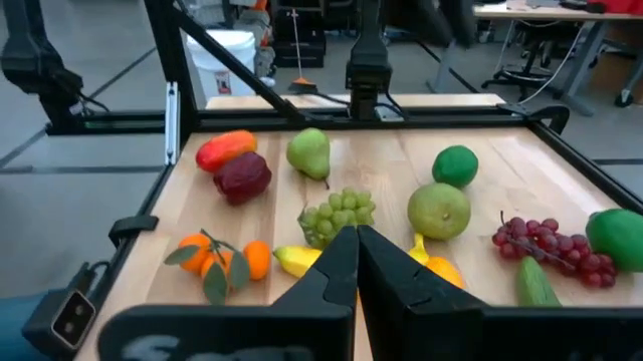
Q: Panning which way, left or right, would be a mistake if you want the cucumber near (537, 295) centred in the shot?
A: left
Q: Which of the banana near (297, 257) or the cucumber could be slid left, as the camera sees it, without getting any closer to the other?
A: the banana
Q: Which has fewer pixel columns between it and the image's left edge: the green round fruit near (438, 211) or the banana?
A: the banana
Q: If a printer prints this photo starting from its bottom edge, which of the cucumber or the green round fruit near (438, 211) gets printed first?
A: the cucumber
